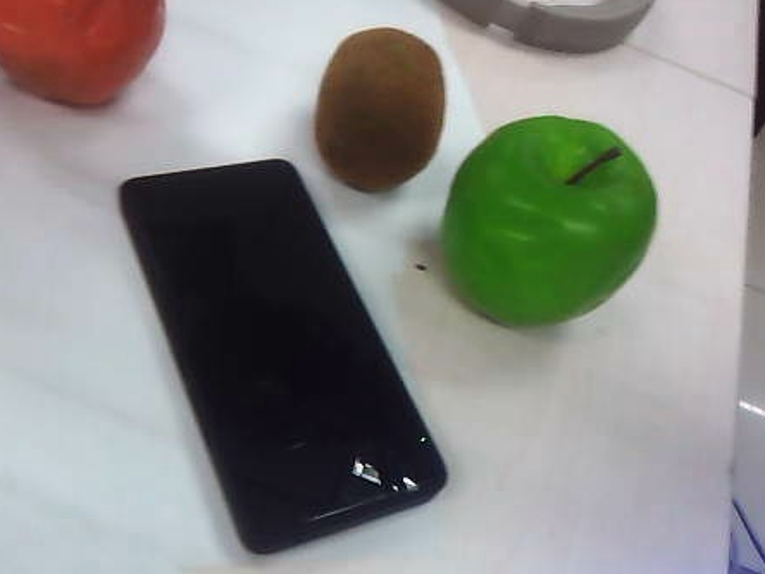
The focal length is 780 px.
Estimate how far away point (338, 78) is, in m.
0.332
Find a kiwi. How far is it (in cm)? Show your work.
Location: (383, 88)
Opposite edges: (379, 28), (379, 190)
Apparent size = 190 - 28 = 162 px
True size ≈ 6.7 cm
Depth = focal length × true size / apparent size = 780 × 6.7 / 162 = 32.3 cm
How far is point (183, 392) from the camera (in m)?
0.292
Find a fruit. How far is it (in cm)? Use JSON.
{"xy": [73, 42], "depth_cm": 30.7}
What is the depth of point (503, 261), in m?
0.297
